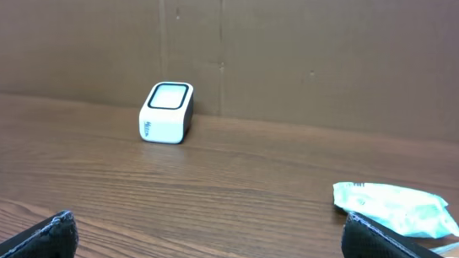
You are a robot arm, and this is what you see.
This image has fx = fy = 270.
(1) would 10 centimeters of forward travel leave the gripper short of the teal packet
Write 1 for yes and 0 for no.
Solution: 1
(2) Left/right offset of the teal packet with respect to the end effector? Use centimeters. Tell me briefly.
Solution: Probably 23.9 centimeters right.
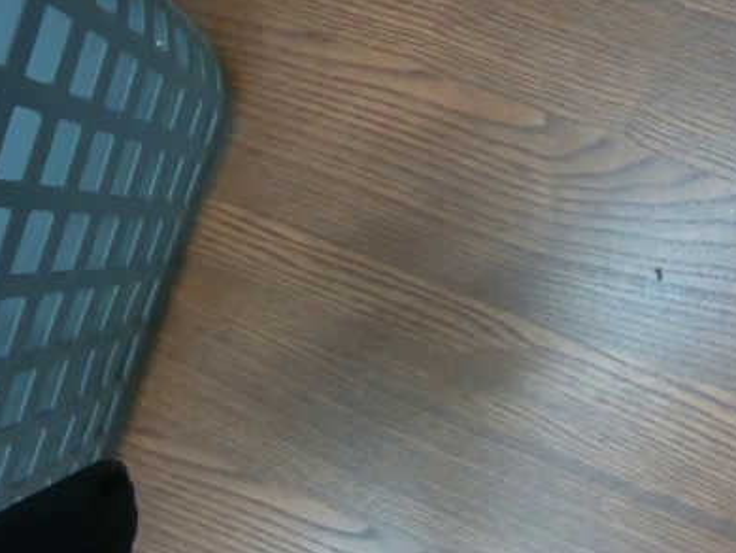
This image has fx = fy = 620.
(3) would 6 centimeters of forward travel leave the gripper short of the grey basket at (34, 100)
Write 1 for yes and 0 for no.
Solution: 1
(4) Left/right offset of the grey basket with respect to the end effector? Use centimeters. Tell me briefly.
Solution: Probably 14.8 centimeters left.
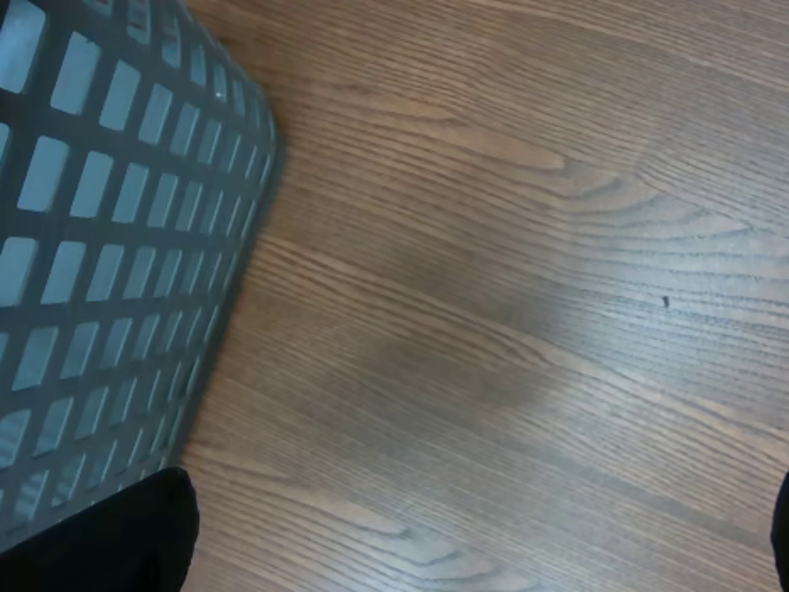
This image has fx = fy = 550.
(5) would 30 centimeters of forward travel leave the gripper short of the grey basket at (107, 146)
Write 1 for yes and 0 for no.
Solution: 0
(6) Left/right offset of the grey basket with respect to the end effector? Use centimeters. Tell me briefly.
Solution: Probably 14.8 centimeters left.
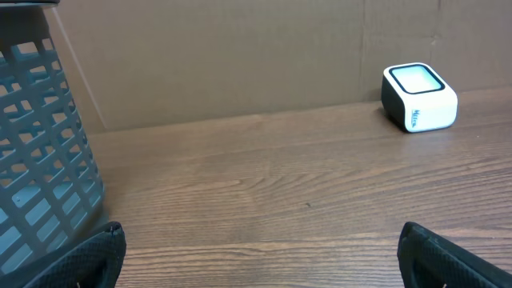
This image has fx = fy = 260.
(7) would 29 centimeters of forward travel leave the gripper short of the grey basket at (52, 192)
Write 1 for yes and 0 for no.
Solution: 0
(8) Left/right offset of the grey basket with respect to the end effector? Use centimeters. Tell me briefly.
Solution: Probably 22.0 centimeters left.
